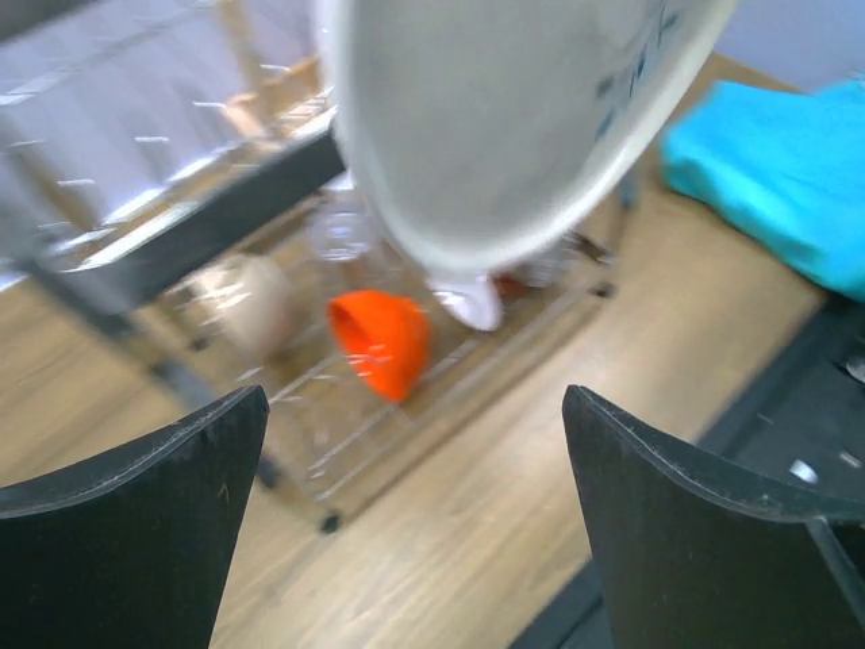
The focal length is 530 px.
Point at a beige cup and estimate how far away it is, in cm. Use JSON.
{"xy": [245, 291], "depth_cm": 46.0}
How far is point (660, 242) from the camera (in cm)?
62.2
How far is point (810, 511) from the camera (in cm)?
6.3
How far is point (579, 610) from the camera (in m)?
0.445
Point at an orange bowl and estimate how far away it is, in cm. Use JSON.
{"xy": [380, 327], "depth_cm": 44.6}
